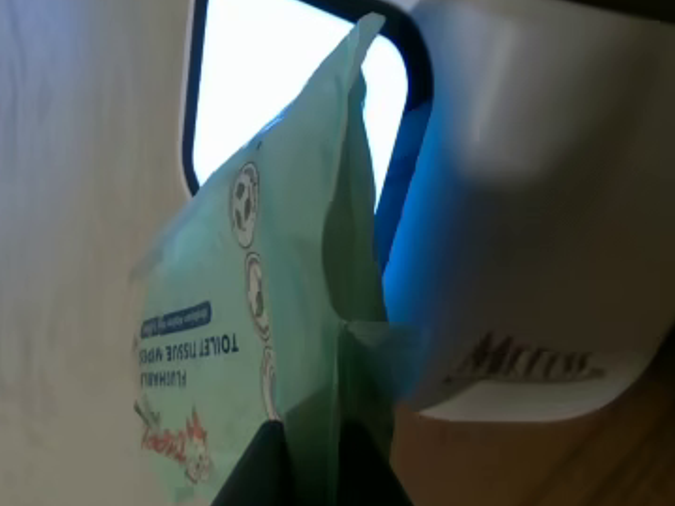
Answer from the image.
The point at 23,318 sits 9.9 inches from the camera.
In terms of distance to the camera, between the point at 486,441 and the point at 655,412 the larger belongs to the point at 486,441.
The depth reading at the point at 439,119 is 4.1 inches.
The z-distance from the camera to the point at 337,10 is 4.5 inches.
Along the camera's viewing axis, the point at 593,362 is 5.3 inches out.
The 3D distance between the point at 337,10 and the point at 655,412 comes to 4.4 inches.
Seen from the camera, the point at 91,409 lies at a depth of 11.4 inches.
